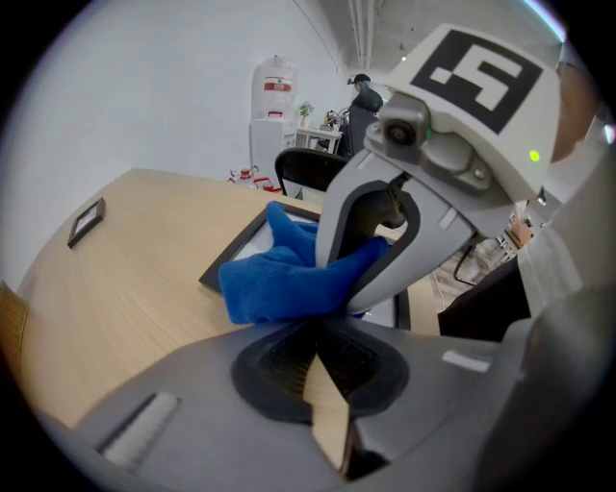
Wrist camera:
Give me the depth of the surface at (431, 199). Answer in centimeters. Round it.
Looks like 8 cm.
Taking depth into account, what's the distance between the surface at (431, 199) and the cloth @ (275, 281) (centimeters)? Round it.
Straight line: 13 cm.
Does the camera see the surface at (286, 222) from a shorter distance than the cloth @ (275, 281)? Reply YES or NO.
NO.
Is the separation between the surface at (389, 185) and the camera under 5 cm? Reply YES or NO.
NO.
